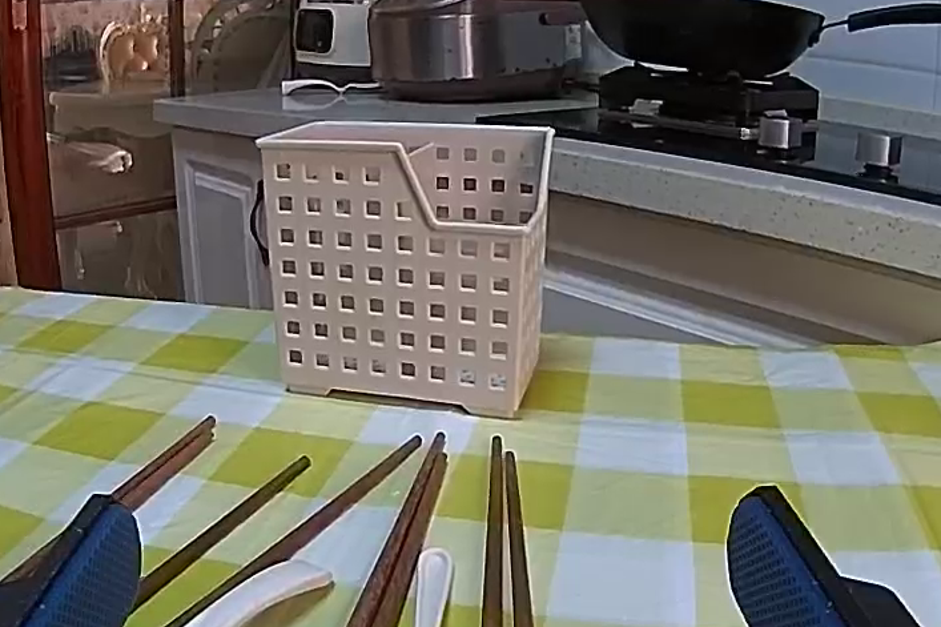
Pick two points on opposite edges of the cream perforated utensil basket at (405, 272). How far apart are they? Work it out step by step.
True size ≈ 16.2 cm
Opposite edges: (399, 399), (408, 125)
Size in pixels = sqrt((408 - 399)^2 + (399 - 125)^2) = 274 px
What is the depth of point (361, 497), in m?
0.37
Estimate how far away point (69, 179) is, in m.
1.51
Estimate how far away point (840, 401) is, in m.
0.45
